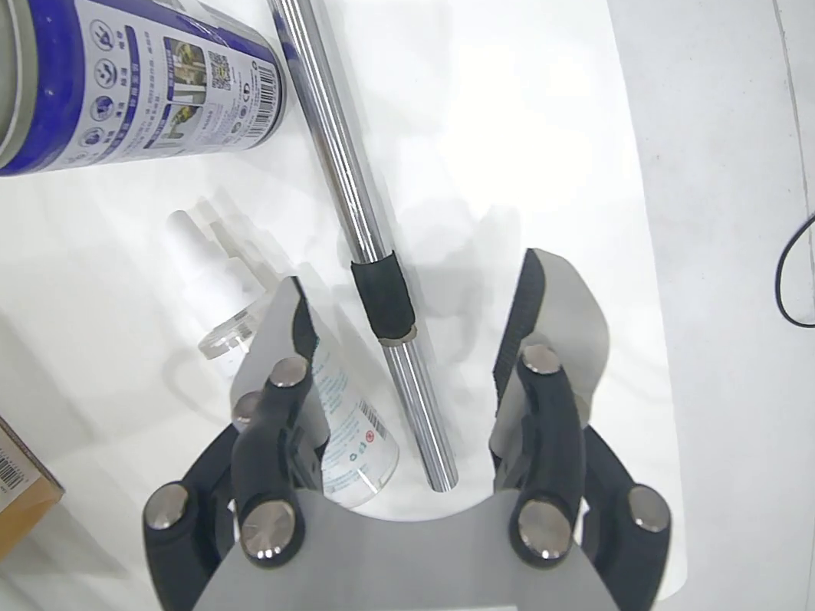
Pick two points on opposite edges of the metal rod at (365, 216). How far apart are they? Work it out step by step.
Real size ≈ 1.7 cm
Endpoints: (341, 225), (384, 211)
Apparent size = sqrt((384 - 341)^2 + (225 - 211)^2) = 45 px
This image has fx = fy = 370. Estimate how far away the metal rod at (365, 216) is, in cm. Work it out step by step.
Distance = focal length * real size / apparent size = 370 * 1.7 / 45 = 14.0 cm
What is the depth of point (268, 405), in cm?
7.7
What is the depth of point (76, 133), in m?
0.066
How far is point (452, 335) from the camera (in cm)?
16.5
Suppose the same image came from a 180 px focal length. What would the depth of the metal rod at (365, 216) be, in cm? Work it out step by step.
Distance = focal length * real size / apparent size = 180 * 1.7 / 45 = 6.8 cm
